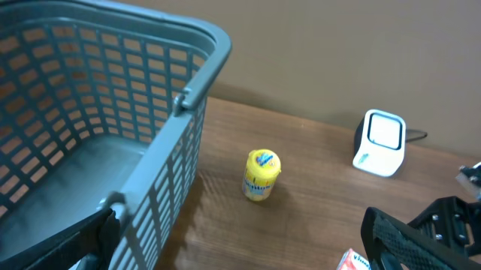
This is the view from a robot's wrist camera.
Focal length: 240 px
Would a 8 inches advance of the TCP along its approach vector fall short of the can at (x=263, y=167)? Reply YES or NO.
YES

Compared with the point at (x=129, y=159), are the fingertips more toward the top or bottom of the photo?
bottom

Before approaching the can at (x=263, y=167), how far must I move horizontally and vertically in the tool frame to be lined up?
right 3.7 centimetres, down 14.8 centimetres

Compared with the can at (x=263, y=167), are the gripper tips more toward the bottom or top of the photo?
bottom

